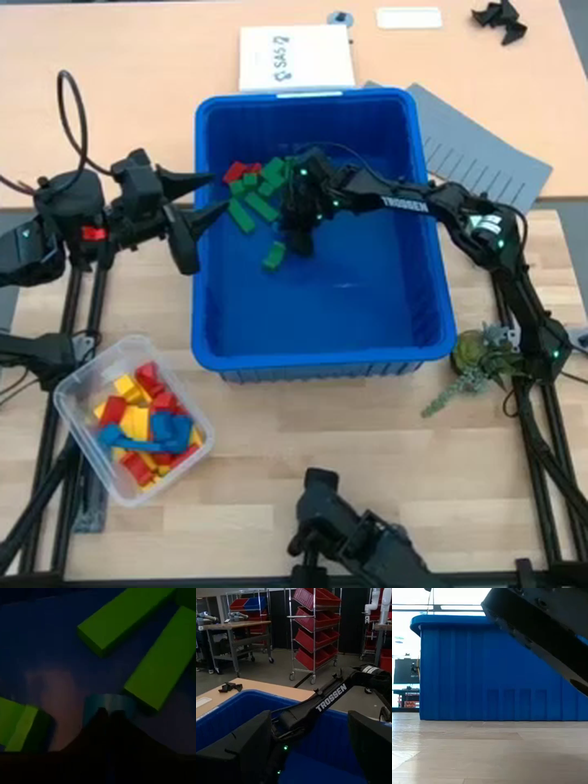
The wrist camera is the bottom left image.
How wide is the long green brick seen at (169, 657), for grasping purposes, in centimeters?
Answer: 2.5
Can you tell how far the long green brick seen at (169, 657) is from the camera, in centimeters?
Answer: 11.3
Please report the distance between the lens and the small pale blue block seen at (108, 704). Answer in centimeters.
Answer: 10.3
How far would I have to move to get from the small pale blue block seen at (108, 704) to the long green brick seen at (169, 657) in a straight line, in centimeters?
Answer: 5.1
